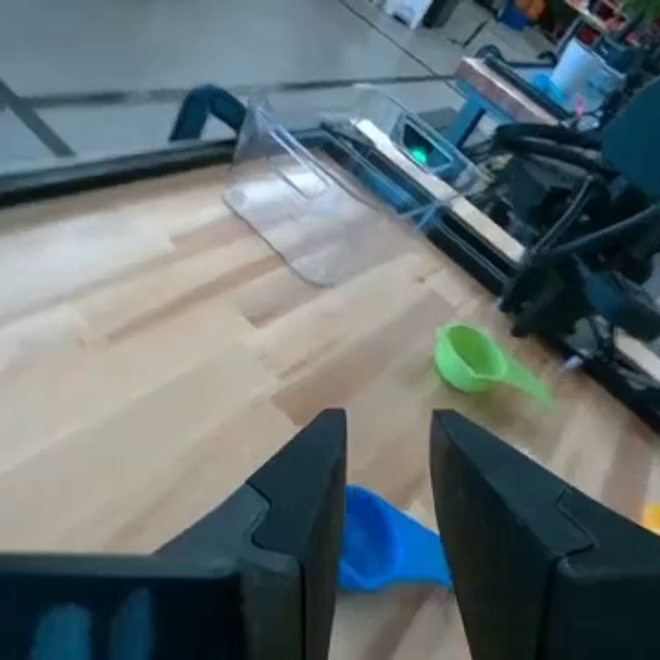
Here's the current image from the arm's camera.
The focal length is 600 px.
Only counting the approach direction, the basket at (319, 202) is forward of the fingertip plane by four hundred thirty millimetres.
The basket at (319, 202) lies to the gripper's left.
